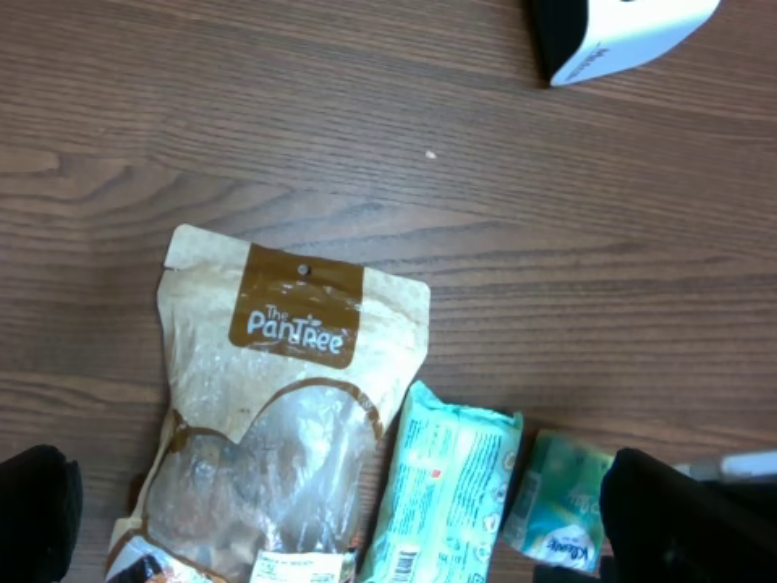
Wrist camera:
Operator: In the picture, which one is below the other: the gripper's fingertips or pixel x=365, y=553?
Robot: Pixel x=365, y=553.
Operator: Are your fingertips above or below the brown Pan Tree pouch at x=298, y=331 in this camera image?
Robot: Below.
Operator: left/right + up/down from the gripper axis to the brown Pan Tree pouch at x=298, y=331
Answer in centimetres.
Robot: Left by 1.5 centimetres, then down by 7.3 centimetres.
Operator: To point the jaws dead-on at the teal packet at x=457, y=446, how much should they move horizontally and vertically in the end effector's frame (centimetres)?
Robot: Right by 7.6 centimetres, then down by 14.1 centimetres.
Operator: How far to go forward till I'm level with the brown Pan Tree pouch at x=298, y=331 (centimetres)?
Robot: Roughly 17.9 centimetres.
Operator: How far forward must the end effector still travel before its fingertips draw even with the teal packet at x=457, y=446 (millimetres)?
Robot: Roughly 163 millimetres.
